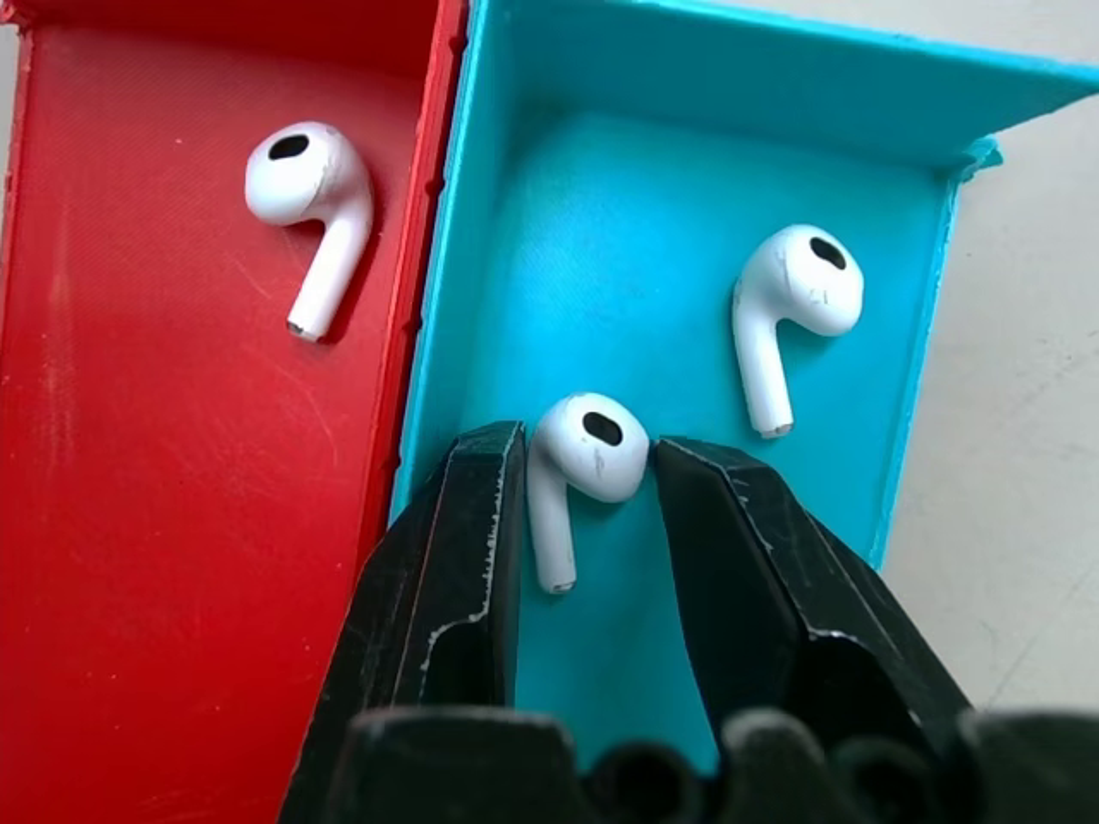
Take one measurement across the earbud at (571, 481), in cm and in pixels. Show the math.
Physical size: about 2.5 cm
Endpoints: (533, 539), (621, 406)
Size in pixels = sqrt((621 - 533)^2 + (539 - 406)^2) = 159 px
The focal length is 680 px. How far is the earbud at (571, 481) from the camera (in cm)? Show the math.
Distance = focal length * physical size / size in pixels = 680 * 2.5 / 159 = 10.7 cm
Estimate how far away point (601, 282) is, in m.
0.110
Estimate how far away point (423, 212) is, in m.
0.083
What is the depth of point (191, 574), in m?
0.117
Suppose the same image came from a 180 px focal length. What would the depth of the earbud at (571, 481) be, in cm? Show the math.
Distance = focal length * physical size / size in pixels = 180 * 2.5 / 159 = 2.8 cm
